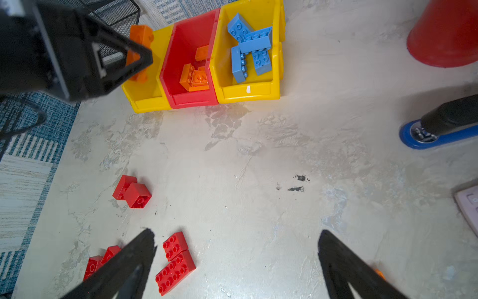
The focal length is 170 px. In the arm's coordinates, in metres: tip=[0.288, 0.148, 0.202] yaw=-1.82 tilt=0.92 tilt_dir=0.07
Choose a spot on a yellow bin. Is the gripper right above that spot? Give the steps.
Yellow bin: pixel (263, 13)
Spot straight below the gripper: (281, 229)
Error right in the picture: about 0.013 m, ignoring height (the point only appears left of the landing spot because of the viewpoint)
Error up in the picture: about 0.361 m
Picture right, in the arm's axes = (cos(yaw), sin(yaw)) = (cos(-1.82), sin(-1.82)) = (-0.247, -0.969)
Picture up, in the arm's axes = (-sin(yaw), cos(yaw)) = (0.969, -0.247)
Move = error right * picture right + error up * picture up = 0.013 * (-0.247, -0.969) + 0.361 * (0.969, -0.247) = (0.347, -0.102) m
Goal = tip + move = (0.288, 0.148) + (0.347, -0.102) = (0.635, 0.046) m
Length of the move = sqrt(0.347^2 + (-0.102)^2) = 0.362 m
Lined up (within 0.02 m)? 0.362 >= 0.02, so no
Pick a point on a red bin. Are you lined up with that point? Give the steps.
Red bin: pixel (432, 37)
Spot straight below the gripper: (281, 229)
Error right in the picture: about 0.228 m
Error up in the picture: about 0.221 m
Picture right, in the arm's axes = (cos(yaw), sin(yaw)) = (cos(-1.82), sin(-1.82)) = (-0.247, -0.969)
Picture up, in the arm's axes = (-sin(yaw), cos(yaw)) = (0.969, -0.247)
Move = error right * picture right + error up * picture up = 0.228 * (-0.247, -0.969) + 0.221 * (0.969, -0.247) = (0.158, -0.276) m
Goal = tip + move = (0.288, 0.148) + (0.158, -0.276) = (0.446, -0.128) m
Length of the move = sqrt(0.158^2 + (-0.276)^2) = 0.318 m
Lined up (within 0.02 m)? 0.318 >= 0.02, so no
